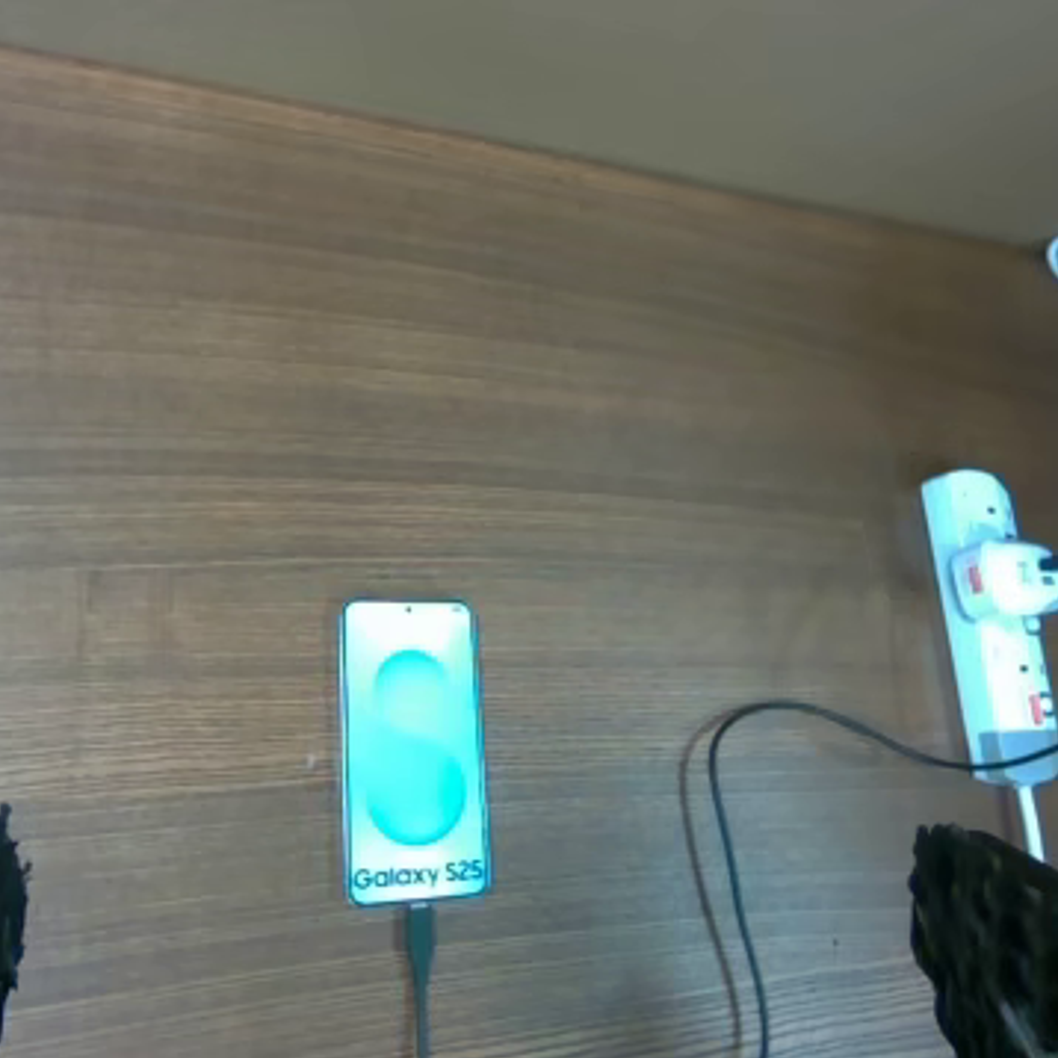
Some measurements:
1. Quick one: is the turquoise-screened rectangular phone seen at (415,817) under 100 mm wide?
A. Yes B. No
A
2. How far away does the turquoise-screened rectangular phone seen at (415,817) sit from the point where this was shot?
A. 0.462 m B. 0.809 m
A
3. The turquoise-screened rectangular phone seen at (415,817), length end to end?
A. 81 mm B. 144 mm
B
